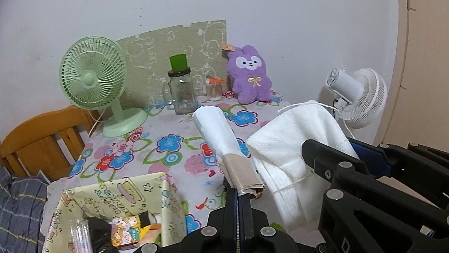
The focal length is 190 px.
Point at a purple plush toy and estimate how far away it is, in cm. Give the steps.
Position in the image: (250, 76)
Opposite edges: (231, 79), (266, 70)
Span in the image = √((266 - 231)² + (79 - 70)²) = 36 px
Real span ≈ 12.2 cm
Distance from the camera = focal length · real span / span in the image = 190 · 12.2 / 36 = 64.4 cm
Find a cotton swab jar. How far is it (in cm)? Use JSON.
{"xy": [215, 88], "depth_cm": 63.8}
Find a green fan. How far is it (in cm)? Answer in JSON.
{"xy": [93, 79], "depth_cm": 36.8}
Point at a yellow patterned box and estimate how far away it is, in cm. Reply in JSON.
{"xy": [125, 231], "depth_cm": 23.0}
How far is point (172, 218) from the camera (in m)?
0.199
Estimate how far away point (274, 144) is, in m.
0.136
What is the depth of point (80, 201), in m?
0.225
